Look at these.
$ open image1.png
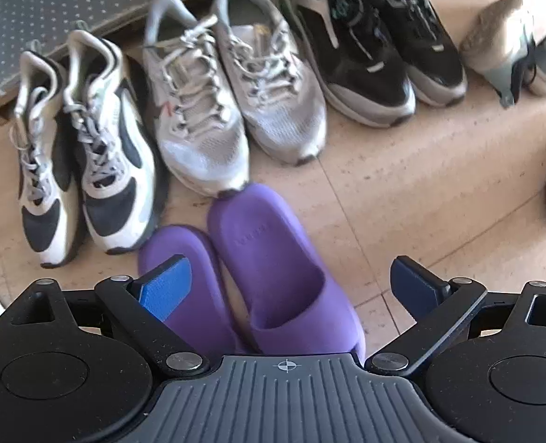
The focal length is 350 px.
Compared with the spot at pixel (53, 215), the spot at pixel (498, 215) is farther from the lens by 5.2 centimeters.
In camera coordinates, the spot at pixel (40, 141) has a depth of 33.0 centimeters.
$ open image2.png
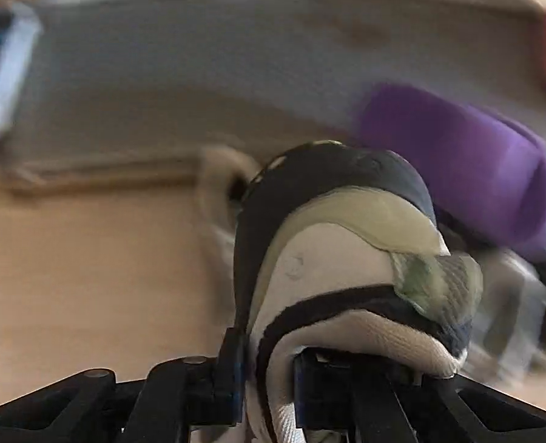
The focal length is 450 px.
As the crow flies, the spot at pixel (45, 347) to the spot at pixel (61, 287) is 6.7 centimeters.
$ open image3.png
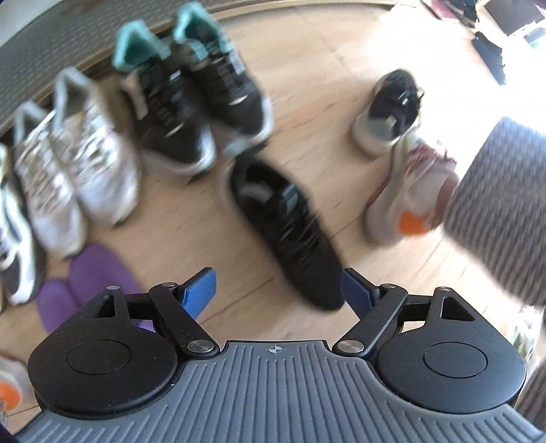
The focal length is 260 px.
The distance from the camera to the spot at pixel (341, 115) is 43.4 centimeters.
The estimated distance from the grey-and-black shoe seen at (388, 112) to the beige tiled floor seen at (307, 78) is 16.2 centimeters.
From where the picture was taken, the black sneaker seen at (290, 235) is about 28.7 centimeters away.
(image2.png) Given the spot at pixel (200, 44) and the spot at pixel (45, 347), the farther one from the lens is the spot at pixel (200, 44).
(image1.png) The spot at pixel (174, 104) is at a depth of 35.5 centimeters.
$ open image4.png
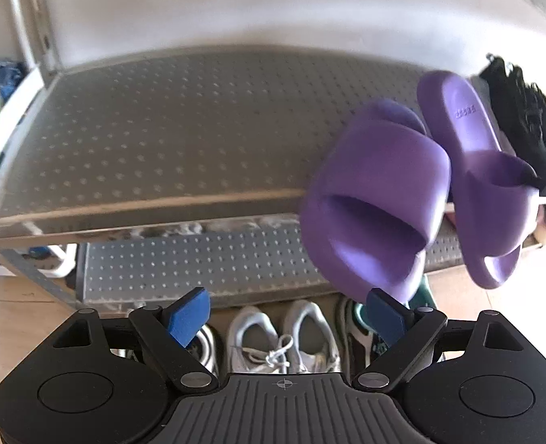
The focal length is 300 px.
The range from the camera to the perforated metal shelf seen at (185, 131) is 30.4 centimeters.
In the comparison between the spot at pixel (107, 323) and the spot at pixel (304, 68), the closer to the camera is the spot at pixel (107, 323).
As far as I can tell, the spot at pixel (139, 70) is 36.6 centimeters from the camera.
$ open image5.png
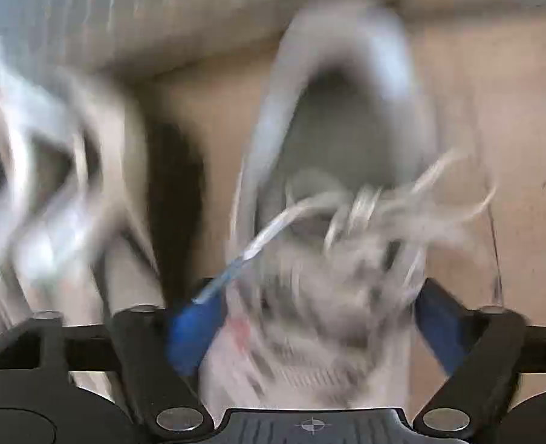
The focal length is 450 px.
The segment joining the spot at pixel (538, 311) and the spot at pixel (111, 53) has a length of 24.2 centimeters.
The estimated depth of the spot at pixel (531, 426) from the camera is 5.6 centimeters.
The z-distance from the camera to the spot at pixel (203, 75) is 23.4 centimeters.
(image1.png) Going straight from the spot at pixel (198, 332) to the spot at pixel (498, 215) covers 39.1 centimeters.
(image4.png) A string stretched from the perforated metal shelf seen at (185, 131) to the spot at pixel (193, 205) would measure 9.4 centimeters.
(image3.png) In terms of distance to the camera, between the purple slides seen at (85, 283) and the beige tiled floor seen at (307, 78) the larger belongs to the beige tiled floor.
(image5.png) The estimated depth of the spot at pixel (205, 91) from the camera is 23.4 centimeters.
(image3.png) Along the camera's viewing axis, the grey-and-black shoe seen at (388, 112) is 37.8 centimeters out.
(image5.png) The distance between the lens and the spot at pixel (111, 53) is 22.0 centimeters.
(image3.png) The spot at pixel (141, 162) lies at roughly 31.0 centimeters from the camera.
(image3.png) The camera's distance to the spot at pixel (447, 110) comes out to 54.4 centimeters.
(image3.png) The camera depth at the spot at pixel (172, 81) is 26.7 centimeters.
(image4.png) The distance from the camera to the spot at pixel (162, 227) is 25.3 centimeters.
